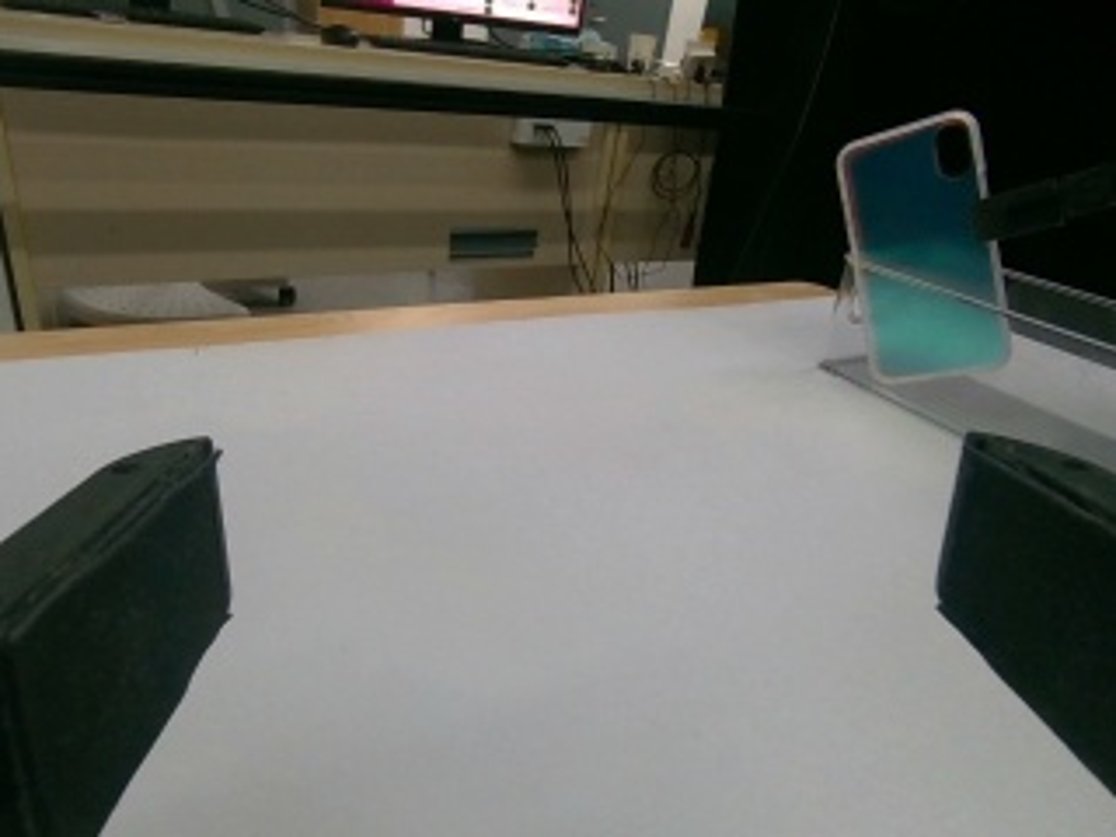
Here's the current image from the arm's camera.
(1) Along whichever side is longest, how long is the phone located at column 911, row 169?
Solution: 14.3 centimeters
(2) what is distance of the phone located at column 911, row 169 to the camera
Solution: 42.7 centimeters
